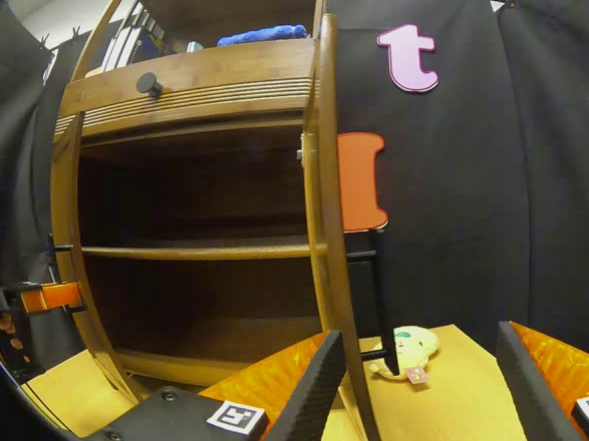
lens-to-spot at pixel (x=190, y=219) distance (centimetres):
84
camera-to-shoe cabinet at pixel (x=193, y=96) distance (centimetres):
49
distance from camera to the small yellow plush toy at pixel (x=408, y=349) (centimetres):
64
